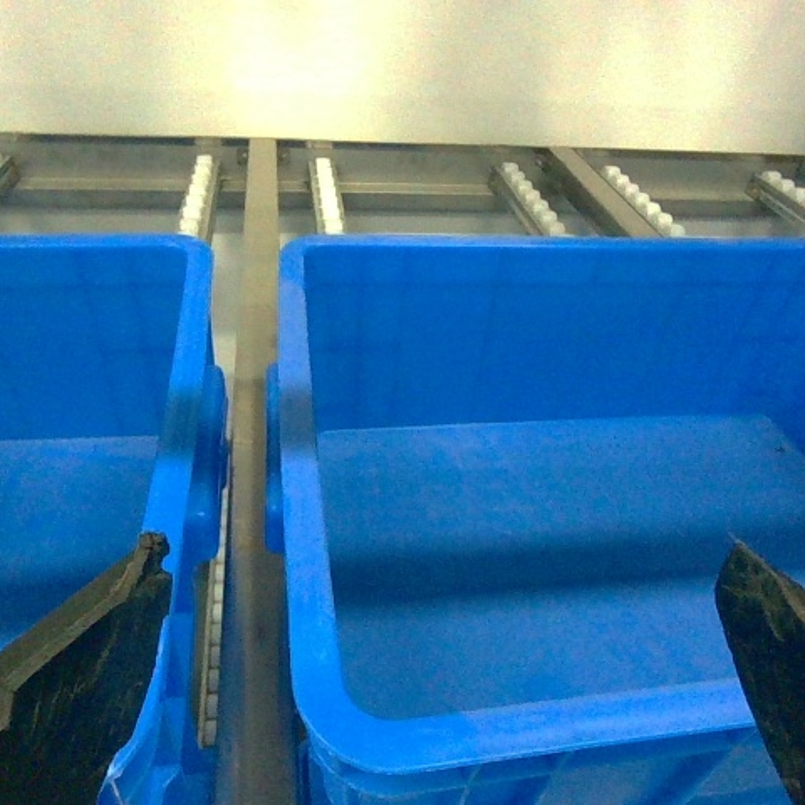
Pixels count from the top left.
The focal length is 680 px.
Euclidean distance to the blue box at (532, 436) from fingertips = 17.5 in
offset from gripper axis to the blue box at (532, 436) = right: 3.9 in, then down: 8.2 in
